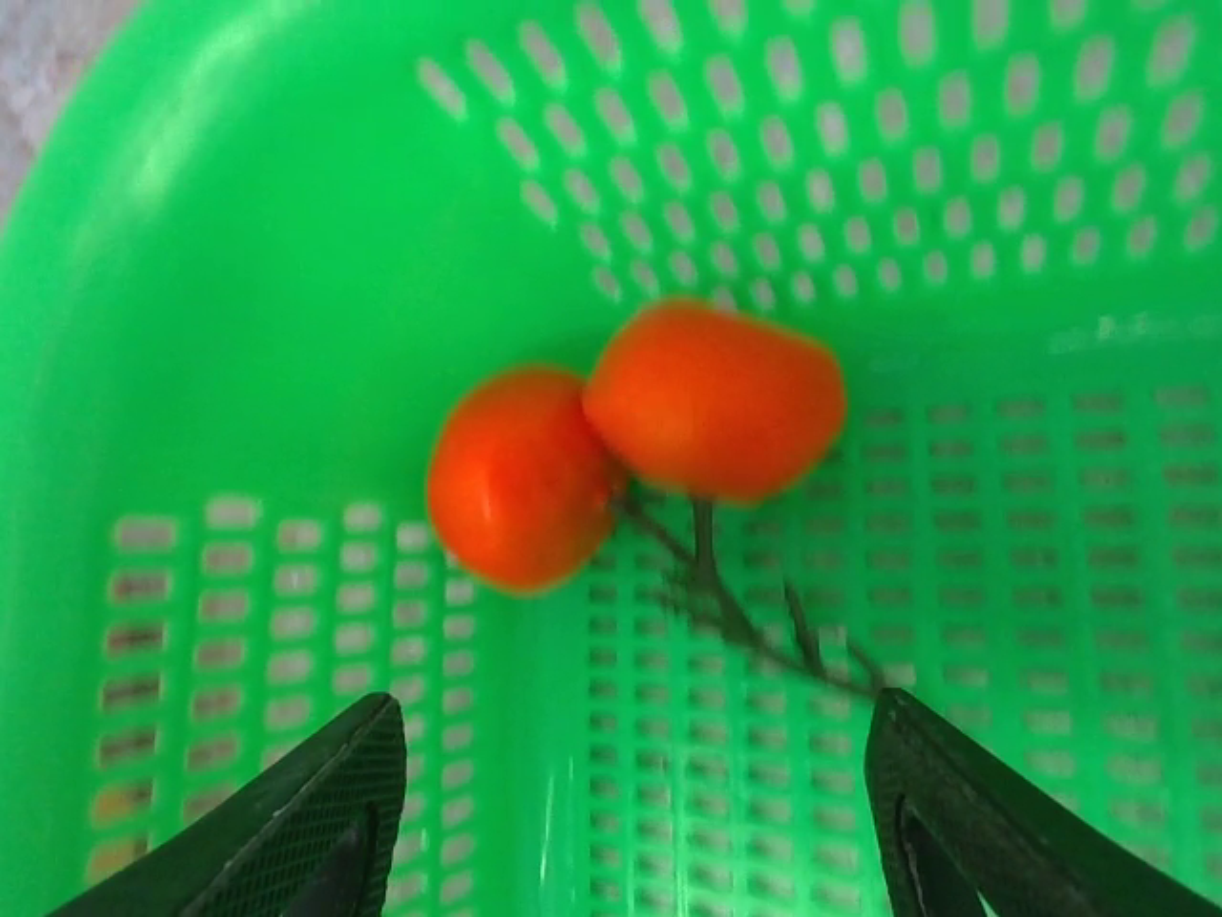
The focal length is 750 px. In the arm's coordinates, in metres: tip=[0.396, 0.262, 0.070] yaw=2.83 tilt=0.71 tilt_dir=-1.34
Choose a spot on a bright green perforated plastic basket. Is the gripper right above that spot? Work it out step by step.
Bright green perforated plastic basket: at (230, 268)
Where the gripper would land: (747, 673)
Error right in the image ≈ -0.054 m
Error up in the image ≈ 0.063 m
Image right, in the arm's axes = (cos(yaw), sin(yaw)) = (cos(2.83), sin(2.83)) = (-0.952, 0.307)
Image up, in the arm's axes = (-sin(yaw), cos(yaw)) = (-0.307, -0.952)
Move = error right × image right + error up × image up = -0.054 × (-0.952, 0.307) + 0.063 × (-0.307, -0.952) = (0.032, -0.077) m
New position = tip + move = (0.396, 0.262) + (0.032, -0.077) = (0.428, 0.185) m
Length of the move = √(0.032² + (-0.077)²) = 0.083 m
Lined up (within 0.02 m)? 0.083 ≥ 0.02, so no
